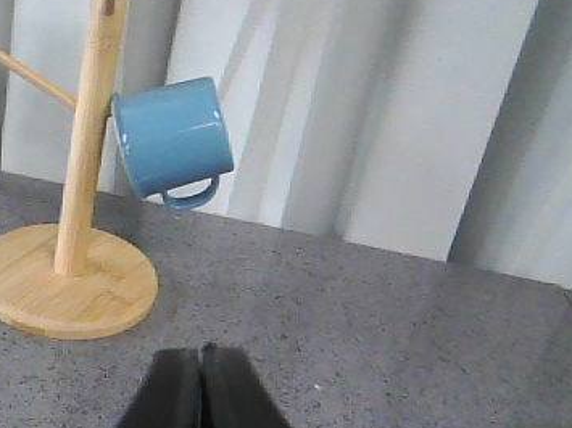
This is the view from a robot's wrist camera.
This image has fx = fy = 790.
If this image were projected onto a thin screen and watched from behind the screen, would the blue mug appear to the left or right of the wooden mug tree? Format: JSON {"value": "left"}
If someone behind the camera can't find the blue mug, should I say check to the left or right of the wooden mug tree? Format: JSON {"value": "right"}
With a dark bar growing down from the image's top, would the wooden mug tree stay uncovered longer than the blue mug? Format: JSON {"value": "yes"}
